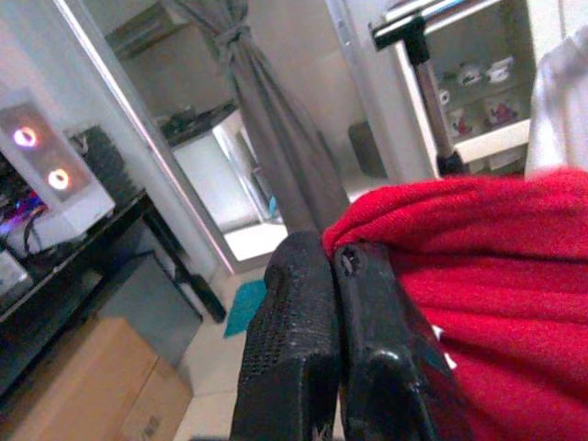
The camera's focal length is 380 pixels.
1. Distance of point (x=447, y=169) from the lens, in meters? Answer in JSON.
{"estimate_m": 0.437}
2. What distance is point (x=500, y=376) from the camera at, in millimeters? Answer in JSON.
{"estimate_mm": 79}
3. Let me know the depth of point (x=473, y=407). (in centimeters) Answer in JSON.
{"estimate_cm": 7.7}
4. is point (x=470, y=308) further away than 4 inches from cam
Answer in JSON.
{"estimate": false}
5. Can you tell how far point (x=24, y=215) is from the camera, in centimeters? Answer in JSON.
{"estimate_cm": 104.9}
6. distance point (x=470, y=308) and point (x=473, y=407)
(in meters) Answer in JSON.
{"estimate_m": 0.021}
